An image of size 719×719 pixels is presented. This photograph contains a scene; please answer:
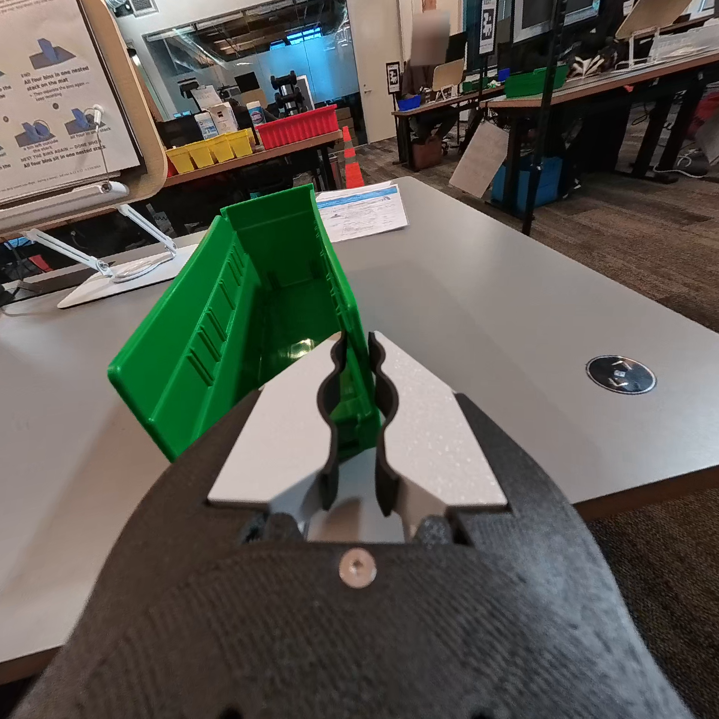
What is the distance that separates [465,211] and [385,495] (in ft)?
1.615

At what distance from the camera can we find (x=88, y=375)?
1.058 ft

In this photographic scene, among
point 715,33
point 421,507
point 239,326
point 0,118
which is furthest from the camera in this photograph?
point 715,33

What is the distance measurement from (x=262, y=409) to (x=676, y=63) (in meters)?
2.740

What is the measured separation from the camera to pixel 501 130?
209.8 centimetres

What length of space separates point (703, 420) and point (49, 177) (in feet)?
2.257

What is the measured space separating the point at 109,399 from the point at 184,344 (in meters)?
0.183

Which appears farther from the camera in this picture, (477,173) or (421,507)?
(477,173)

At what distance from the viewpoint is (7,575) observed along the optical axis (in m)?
0.174

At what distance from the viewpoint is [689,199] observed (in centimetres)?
189.1

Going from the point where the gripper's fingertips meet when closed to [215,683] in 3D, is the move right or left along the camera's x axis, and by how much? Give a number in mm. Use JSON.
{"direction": "left", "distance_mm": 18}

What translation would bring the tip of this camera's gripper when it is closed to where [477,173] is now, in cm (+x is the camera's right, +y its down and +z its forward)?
(91.5, -142.7, 219.0)

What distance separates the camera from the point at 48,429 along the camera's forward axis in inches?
10.50

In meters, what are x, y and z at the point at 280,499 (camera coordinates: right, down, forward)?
(-0.017, 0.030, 0.064)

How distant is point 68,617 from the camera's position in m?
0.151

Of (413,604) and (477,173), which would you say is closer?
(413,604)

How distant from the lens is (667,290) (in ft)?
4.311

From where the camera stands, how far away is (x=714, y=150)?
6.459 ft

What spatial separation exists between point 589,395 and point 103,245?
7.970ft

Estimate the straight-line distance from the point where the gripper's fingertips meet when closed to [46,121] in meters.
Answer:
0.537

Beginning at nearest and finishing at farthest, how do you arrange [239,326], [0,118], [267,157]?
1. [239,326]
2. [0,118]
3. [267,157]

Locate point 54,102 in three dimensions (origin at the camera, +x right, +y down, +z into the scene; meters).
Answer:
(-0.380, -0.321, 0.376)

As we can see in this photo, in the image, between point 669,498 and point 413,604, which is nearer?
point 413,604

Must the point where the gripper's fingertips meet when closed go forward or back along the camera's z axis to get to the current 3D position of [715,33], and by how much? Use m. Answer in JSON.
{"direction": "forward", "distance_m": 1.575}

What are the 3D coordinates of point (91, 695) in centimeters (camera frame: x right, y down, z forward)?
(-3.4, 4.2, 3.8)

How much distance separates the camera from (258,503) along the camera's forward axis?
0.208ft

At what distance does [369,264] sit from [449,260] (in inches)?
3.95
